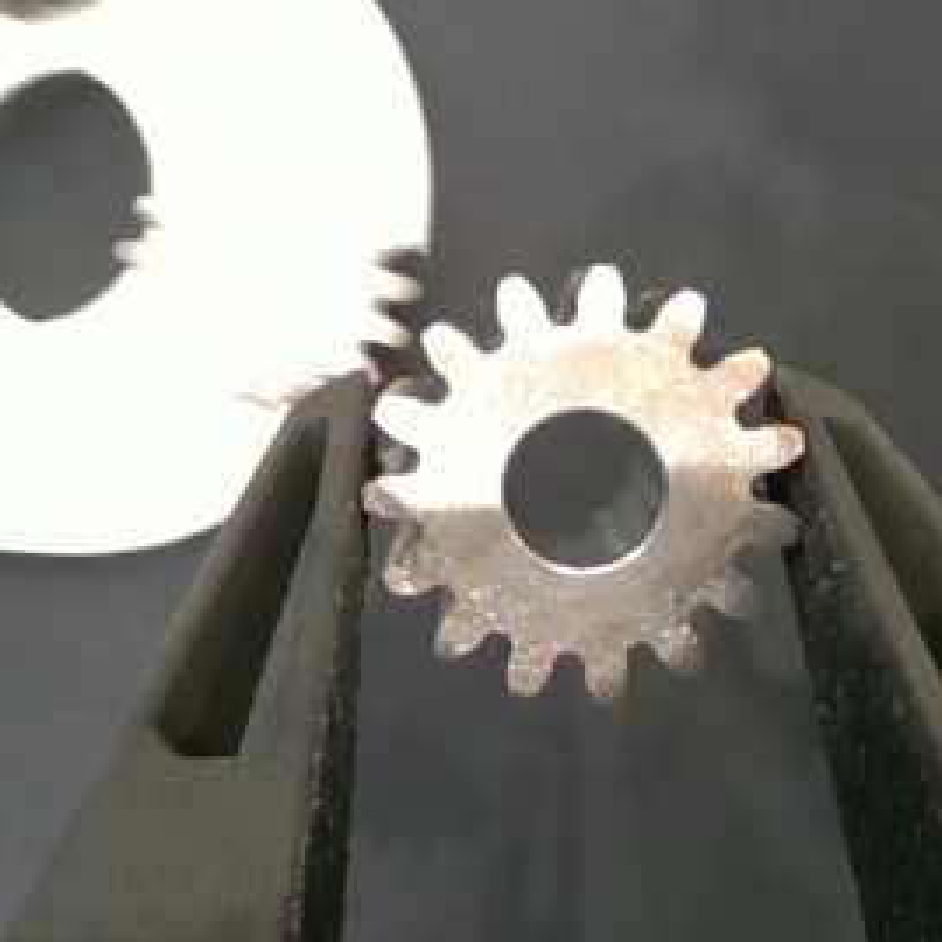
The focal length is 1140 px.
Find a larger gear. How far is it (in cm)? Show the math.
Location: (579, 365)
Edge pixels: (564, 655), (610, 269)
Span in the image = √((610 - 564)² + (655 - 269)²) = 389 px
True span ≈ 3.7 cm
Distance from the camera = focal length · true span / span in the image = 1140 · 3.7 / 389 = 10.8 cm
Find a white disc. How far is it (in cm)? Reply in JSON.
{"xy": [50, 439], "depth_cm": 21.5}
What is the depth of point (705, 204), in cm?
21.4
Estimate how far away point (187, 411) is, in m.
0.212
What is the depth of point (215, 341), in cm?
21.3
